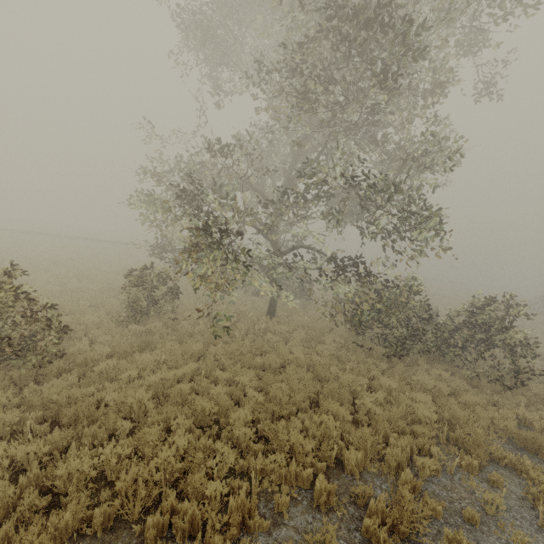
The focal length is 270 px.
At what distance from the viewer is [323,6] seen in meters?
5.89

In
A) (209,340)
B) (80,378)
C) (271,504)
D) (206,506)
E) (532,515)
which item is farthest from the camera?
(209,340)

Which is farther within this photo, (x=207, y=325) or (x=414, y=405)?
(x=207, y=325)

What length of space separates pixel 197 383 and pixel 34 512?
3740 millimetres

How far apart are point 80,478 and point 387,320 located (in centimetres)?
1031

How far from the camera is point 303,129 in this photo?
29.8 feet

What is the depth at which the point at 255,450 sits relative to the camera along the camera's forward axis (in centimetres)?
590

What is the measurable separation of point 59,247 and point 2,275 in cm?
2236

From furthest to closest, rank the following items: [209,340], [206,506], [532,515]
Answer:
[209,340]
[532,515]
[206,506]

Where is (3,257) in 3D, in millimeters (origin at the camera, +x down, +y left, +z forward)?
(-880, 16823, 17062)

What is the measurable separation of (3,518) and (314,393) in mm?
6846

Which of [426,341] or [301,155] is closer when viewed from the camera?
[426,341]

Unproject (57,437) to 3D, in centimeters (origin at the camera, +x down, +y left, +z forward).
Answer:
(315, 409, 518)

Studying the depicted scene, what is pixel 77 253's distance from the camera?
23609mm

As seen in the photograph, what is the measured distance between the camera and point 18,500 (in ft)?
14.1

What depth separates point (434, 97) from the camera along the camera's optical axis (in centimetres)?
899

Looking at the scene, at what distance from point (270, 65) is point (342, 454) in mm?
15972

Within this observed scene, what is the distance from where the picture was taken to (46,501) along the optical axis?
13.5 feet

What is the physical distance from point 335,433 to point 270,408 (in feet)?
5.31

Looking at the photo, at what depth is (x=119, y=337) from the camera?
9148mm

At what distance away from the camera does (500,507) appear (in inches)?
201

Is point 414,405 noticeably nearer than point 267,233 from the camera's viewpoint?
Yes
